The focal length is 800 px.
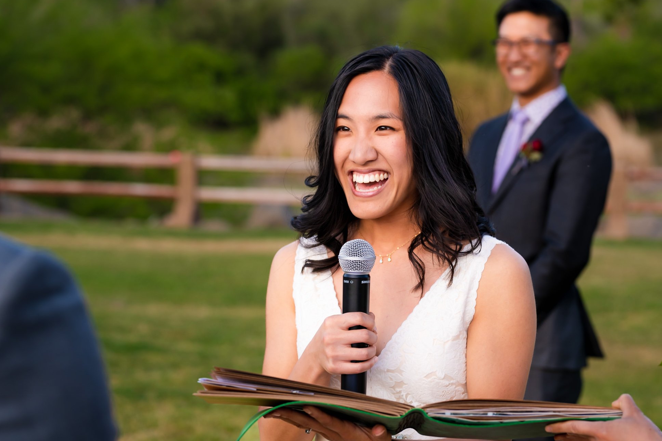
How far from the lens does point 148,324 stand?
8.73 m

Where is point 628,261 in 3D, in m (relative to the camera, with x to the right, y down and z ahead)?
(4.77, 0.66, 12.76)

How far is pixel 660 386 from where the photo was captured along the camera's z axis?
281 inches

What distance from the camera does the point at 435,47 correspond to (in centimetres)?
3593

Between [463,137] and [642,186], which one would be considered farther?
[642,186]

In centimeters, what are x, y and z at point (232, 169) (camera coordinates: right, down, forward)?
(-240, -125, 1941)

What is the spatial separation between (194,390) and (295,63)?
116 ft

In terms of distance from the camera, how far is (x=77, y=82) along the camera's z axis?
22092 millimetres

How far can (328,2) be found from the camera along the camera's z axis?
46.4 meters

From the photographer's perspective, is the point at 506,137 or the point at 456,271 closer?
the point at 456,271

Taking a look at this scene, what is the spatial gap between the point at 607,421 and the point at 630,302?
893 centimetres

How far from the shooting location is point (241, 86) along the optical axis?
40.4 metres

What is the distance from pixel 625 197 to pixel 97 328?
10.8 meters

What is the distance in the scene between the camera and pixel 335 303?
8.56 ft

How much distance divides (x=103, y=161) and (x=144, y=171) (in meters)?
4.90

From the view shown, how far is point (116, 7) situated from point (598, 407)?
5048 centimetres

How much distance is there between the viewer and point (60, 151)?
19.2 meters

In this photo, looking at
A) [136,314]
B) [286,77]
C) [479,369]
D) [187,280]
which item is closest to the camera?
[479,369]

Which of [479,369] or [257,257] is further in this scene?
[257,257]

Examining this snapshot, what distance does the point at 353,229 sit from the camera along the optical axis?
2.85 meters

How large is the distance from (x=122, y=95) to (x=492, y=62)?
1683cm

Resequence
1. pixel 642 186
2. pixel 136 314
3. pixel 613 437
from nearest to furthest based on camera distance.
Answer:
pixel 613 437, pixel 136 314, pixel 642 186

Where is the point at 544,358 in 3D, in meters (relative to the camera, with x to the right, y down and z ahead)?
(1.03, 0.66, 3.84)
